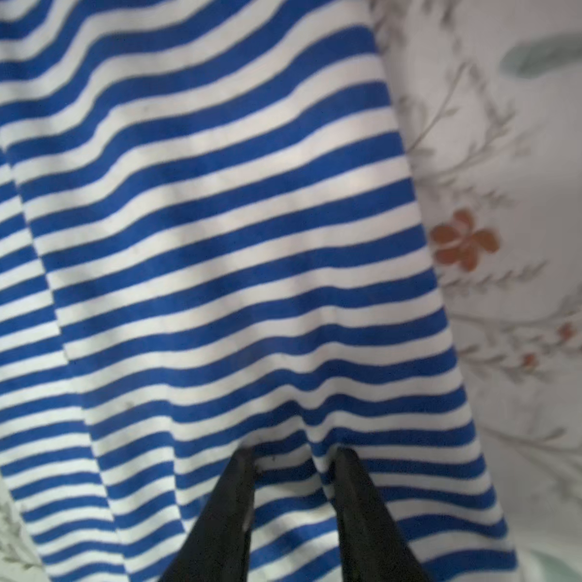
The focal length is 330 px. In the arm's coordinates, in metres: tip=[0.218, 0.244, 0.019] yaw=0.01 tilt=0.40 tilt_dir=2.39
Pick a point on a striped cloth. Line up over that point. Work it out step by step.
Striped cloth: pixel (128, 174)
Where the gripper would land: (291, 469)
Error right in the picture ≈ -0.040 m
Error up in the picture ≈ 0.076 m
Picture right, in the arm's axes = (cos(yaw), sin(yaw)) = (cos(0.01), sin(0.01)) = (1.000, 0.010)
Picture up, in the arm's axes = (-sin(yaw), cos(yaw)) = (-0.010, 1.000)
Move = error right × picture right + error up × picture up = -0.040 × (1.000, 0.010) + 0.076 × (-0.010, 1.000) = (-0.041, 0.076) m
Goal = tip + move = (0.218, 0.244) + (-0.041, 0.076) = (0.177, 0.320) m
Length of the move = √((-0.041)² + 0.076²) = 0.086 m
Lined up already (within 0.02 m)? 0.086 ≥ 0.02, so no
